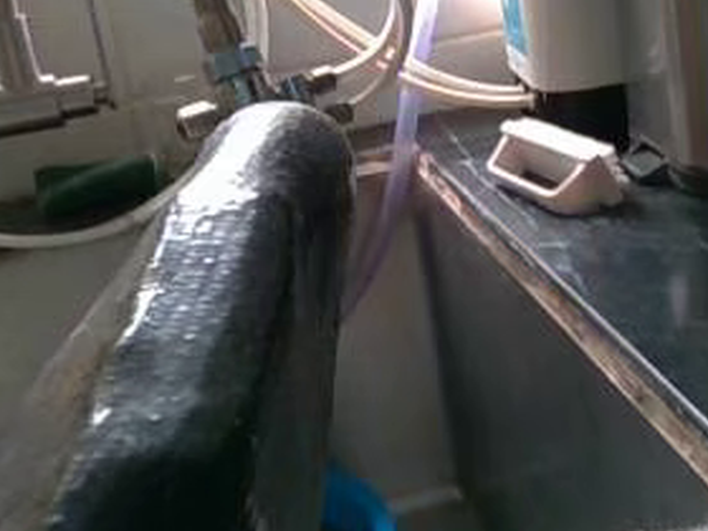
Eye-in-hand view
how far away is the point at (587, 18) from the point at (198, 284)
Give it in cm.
44.3
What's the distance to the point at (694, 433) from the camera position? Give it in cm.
25.5
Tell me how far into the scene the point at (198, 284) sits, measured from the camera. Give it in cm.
6.6
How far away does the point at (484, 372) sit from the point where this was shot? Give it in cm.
47.2
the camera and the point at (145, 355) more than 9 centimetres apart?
no
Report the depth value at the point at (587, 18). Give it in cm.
47.3
